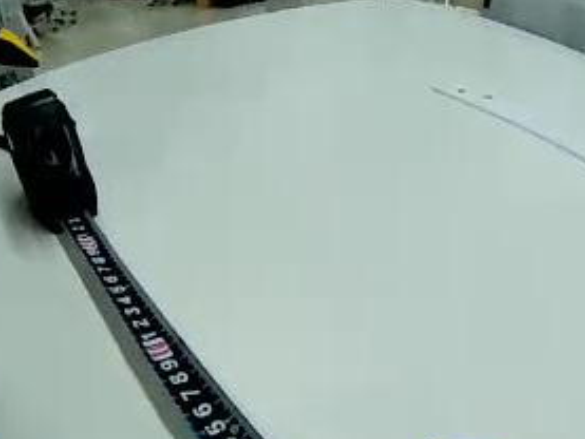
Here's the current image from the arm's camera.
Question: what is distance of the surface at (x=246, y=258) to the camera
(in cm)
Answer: 25.8 cm or so.

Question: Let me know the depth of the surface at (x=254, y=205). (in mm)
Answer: Somewhere near 300 mm.

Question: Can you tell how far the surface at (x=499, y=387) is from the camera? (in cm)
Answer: Maybe 19.1 cm.

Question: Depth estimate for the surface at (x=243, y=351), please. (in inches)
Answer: Approximately 8.1 in.

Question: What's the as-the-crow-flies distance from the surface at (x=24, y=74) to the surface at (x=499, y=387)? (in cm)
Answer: I get 112.0 cm.

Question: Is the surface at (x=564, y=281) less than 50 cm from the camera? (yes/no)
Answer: Yes.

